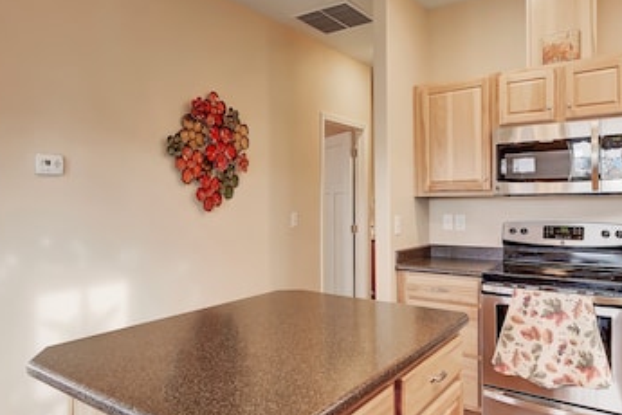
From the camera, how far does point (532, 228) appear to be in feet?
9.92

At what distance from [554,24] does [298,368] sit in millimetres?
2764

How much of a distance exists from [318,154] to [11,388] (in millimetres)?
2783

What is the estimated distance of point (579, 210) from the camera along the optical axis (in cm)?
314

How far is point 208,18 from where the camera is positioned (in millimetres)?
3267

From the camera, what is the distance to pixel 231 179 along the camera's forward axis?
3312mm

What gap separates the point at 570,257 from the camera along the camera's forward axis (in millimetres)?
2886

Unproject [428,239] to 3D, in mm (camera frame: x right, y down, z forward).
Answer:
(843, 237, 3636)

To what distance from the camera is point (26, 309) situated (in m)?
2.23

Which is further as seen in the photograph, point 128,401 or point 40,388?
point 40,388

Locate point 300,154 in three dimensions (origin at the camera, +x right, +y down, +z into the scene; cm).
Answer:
(-9, -41, 401)

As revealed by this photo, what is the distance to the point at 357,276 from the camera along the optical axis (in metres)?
4.89

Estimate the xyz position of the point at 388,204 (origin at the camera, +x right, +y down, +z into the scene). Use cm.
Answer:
(48, -1, 311)

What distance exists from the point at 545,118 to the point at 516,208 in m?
0.66

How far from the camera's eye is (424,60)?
3.67 metres

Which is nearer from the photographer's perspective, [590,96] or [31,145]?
[31,145]

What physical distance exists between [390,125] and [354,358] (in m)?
2.12

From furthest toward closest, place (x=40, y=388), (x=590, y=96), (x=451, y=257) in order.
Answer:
(x=451, y=257) → (x=590, y=96) → (x=40, y=388)

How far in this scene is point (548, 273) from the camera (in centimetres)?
271

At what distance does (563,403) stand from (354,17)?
9.46ft

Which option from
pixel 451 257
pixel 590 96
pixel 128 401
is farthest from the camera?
pixel 451 257

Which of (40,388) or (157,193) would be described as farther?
(157,193)

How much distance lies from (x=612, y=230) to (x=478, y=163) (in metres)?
0.82
